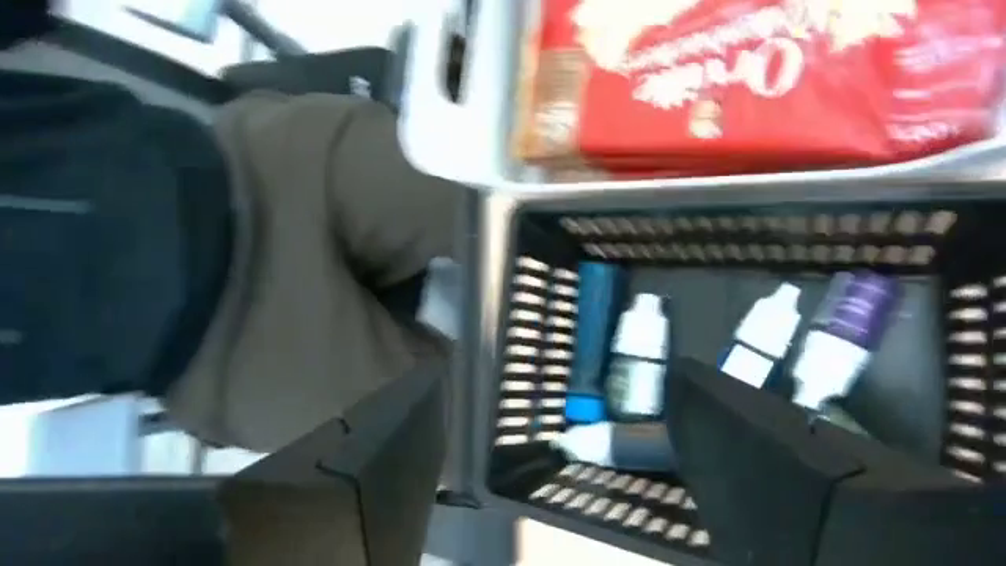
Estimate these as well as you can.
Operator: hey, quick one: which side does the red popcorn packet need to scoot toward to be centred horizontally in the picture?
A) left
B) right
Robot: A) left
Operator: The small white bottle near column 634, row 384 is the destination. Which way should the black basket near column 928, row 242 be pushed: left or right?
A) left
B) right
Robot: A) left
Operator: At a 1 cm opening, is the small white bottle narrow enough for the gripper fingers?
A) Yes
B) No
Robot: B) No
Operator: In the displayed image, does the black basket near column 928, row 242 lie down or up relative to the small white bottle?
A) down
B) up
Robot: B) up
